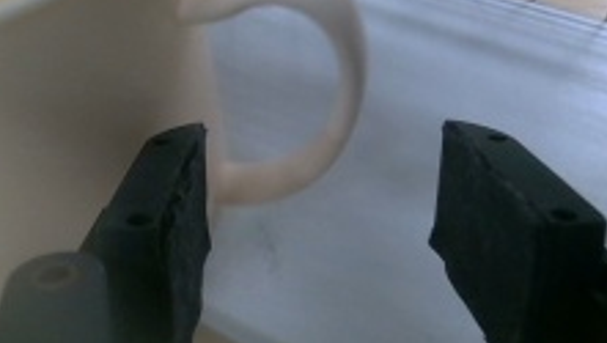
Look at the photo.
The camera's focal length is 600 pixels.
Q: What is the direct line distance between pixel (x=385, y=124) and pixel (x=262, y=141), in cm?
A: roughly 3.8 centimetres
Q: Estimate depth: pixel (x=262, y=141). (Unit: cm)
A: Depth: 17.7 centimetres.
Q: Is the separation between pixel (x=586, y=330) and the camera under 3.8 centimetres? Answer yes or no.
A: No
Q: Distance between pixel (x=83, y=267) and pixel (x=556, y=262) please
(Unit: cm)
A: 5.5 centimetres or so.
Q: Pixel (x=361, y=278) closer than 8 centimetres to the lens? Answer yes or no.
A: No
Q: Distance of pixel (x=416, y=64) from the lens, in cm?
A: I'd say 19.8 centimetres.
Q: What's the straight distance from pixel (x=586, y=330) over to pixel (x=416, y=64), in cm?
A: It comes to 13.3 centimetres.
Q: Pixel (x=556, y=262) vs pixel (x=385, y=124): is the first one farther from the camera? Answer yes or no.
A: No
